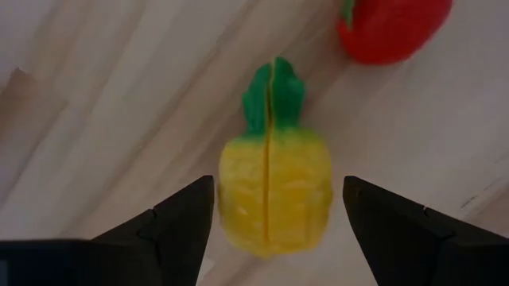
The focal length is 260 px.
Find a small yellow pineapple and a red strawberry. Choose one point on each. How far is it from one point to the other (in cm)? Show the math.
Small yellow pineapple: at (274, 164), depth ≈ 9.0 cm
Red strawberry: at (386, 28), depth ≈ 8.9 cm
Gap across the image ≈ 6.1 cm
Depth gap = 9.0 − 8.9 = 0.1 cm
Straight-line distance = √(gap across the image² + depth gap²) = √(6.1² + 0.1²) = 6.1 cm
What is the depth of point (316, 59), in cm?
11.9
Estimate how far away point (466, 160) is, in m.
0.133
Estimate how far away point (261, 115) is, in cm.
10.0
